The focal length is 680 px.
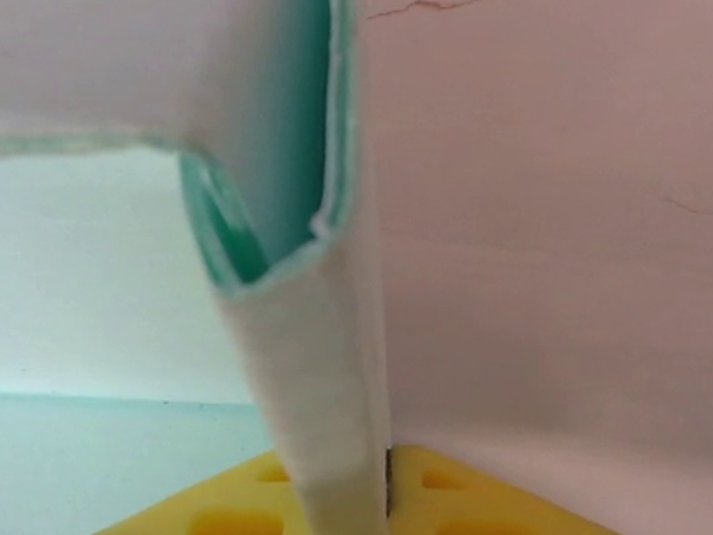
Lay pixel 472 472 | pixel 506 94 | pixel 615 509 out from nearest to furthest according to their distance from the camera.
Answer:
pixel 472 472 < pixel 615 509 < pixel 506 94

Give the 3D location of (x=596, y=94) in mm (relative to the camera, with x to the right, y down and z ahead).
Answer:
(57, -41, 159)

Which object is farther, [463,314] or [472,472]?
[463,314]

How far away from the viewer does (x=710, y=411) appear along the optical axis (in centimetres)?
14.3

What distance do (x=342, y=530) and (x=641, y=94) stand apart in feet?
0.430

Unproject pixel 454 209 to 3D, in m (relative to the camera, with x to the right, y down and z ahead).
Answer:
(0.023, -0.014, 0.162)

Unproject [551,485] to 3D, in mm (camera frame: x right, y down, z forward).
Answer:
(42, 47, 147)

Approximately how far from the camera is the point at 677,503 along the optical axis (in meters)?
0.142

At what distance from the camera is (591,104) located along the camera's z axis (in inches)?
6.28

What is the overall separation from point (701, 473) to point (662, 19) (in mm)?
104

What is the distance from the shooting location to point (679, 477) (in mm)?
142

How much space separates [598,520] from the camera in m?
0.144

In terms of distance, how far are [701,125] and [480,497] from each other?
11.7 centimetres

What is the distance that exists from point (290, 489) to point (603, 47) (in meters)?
0.132

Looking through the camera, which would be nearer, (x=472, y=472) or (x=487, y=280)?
(x=472, y=472)

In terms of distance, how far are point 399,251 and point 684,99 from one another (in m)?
0.075

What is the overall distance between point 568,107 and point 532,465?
8.3 cm

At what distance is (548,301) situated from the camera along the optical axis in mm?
154

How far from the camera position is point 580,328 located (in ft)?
0.497

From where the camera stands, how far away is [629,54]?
0.523 ft

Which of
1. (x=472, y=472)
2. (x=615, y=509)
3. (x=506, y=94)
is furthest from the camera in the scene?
(x=506, y=94)

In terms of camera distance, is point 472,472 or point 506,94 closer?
point 472,472

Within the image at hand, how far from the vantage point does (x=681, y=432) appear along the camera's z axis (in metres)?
0.144
